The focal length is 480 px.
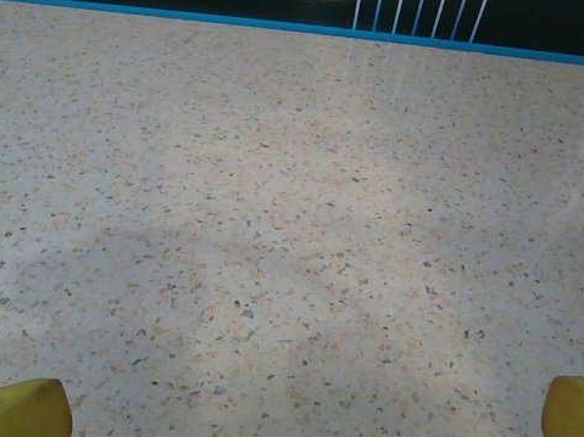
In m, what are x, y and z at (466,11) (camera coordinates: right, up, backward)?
(0.158, 0.188, -0.432)

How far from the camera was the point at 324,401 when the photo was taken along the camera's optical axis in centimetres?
17.8

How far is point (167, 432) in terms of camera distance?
16.5cm

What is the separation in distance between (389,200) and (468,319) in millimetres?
80

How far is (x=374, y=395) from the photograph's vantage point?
0.596 ft

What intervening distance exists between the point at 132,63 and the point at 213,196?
5.92 inches

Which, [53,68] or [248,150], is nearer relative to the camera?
[248,150]

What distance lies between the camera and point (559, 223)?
26.3 cm

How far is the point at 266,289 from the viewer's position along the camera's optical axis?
0.696 ft

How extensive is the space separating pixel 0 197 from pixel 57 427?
182 mm

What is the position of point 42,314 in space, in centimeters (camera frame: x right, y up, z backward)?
(-10.1, -3.9, -19.3)

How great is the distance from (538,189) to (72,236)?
0.848ft

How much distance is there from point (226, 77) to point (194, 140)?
7.8 cm

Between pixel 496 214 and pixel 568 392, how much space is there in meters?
0.192

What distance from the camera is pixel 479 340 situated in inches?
8.03

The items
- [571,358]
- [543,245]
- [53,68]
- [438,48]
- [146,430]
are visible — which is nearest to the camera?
[146,430]

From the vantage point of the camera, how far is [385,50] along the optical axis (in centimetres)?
39.6

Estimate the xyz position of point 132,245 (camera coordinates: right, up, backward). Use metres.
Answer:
(-0.074, -0.013, -0.223)

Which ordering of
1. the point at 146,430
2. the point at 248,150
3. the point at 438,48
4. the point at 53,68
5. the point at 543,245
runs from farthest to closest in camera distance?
the point at 438,48
the point at 53,68
the point at 248,150
the point at 543,245
the point at 146,430

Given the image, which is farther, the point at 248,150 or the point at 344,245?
the point at 248,150

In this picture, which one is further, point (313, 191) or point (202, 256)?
point (313, 191)

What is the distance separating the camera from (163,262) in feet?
0.714

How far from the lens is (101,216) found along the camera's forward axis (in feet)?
0.768
